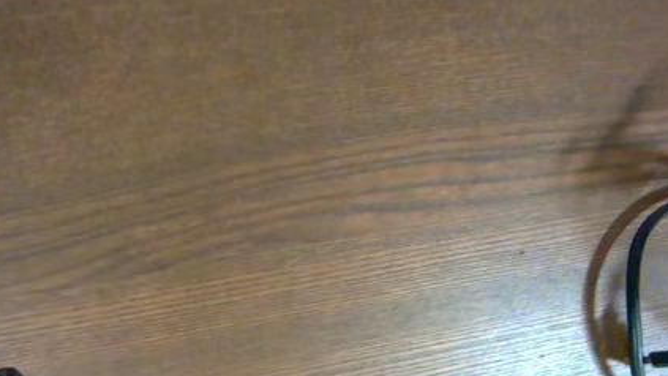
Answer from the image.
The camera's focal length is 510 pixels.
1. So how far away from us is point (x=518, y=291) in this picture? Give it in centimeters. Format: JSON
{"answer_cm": 26.4}
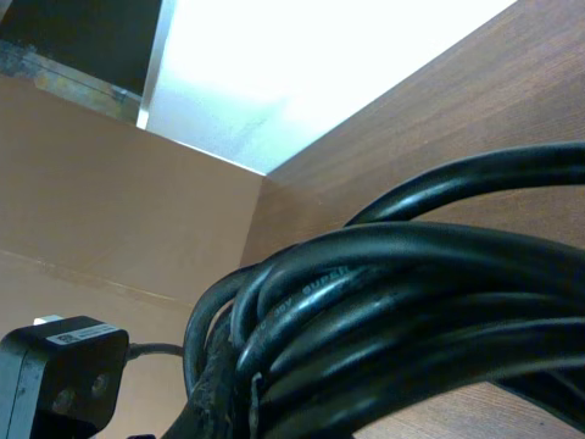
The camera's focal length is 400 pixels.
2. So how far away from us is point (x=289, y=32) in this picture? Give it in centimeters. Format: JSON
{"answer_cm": 59.5}
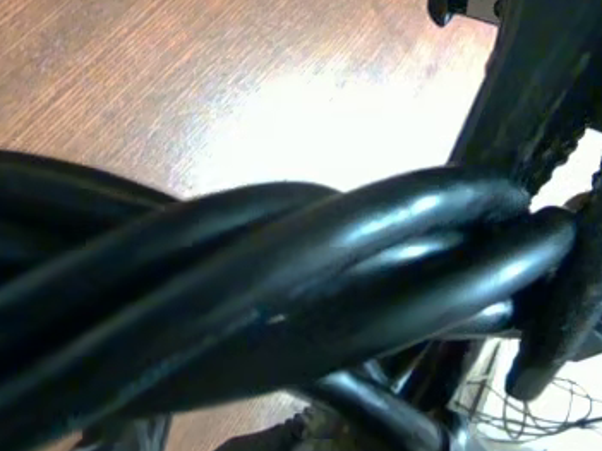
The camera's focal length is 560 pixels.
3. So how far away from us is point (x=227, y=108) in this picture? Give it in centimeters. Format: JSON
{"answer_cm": 34.4}
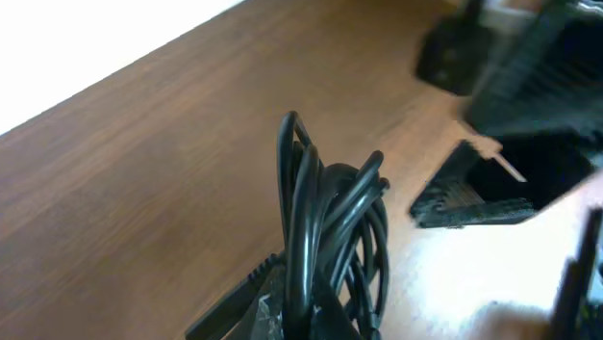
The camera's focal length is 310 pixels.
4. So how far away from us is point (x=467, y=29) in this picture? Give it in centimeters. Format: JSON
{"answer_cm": 18.9}
